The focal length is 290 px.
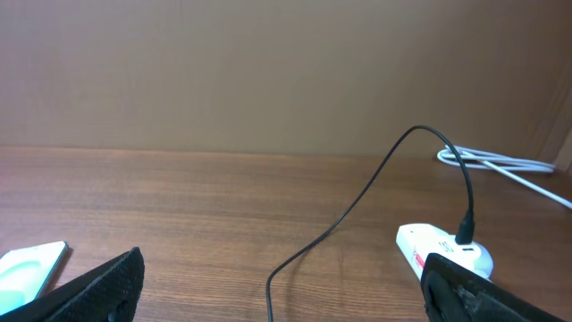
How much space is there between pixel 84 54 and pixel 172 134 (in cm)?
22.5

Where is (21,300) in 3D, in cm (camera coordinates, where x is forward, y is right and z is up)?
(28.4, -25.8, -13.8)

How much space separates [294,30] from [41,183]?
52.5 cm

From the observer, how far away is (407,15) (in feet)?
1.658

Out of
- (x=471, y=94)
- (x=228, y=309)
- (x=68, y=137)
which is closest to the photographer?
(x=228, y=309)

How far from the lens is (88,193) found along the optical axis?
0.478 meters

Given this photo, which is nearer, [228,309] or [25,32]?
[228,309]

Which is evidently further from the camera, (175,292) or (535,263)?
(535,263)

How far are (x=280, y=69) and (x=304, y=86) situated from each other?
5.7 cm

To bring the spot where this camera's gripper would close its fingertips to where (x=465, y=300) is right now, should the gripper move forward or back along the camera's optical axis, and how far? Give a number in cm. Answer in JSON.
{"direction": "back", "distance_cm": 2.2}

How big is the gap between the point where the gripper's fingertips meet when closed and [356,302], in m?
0.240

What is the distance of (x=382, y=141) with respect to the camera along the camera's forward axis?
1.993 feet

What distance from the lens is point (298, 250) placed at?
1.186 feet

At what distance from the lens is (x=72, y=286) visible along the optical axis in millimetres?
67

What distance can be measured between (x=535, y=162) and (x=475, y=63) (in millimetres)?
223

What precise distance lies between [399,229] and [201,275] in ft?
0.801

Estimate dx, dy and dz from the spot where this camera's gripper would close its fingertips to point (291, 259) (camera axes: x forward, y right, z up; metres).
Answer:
(0.252, 0.010, -0.085)

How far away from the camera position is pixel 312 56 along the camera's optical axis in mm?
545

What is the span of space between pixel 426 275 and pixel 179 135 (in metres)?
0.610

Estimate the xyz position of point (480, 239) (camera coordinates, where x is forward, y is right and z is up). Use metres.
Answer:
(0.381, 0.262, -0.105)

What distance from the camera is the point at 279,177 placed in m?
0.534

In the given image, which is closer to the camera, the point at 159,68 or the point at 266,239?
the point at 266,239

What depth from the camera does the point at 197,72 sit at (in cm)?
56.8

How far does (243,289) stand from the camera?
308 mm

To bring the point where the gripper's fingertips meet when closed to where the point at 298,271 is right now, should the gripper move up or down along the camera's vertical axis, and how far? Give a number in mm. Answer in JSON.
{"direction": "down", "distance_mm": 93}

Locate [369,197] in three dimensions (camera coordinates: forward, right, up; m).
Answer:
(0.476, 0.142, -0.061)

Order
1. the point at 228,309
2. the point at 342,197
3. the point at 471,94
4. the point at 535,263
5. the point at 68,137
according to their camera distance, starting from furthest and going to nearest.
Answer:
the point at 68,137
the point at 471,94
the point at 342,197
the point at 535,263
the point at 228,309
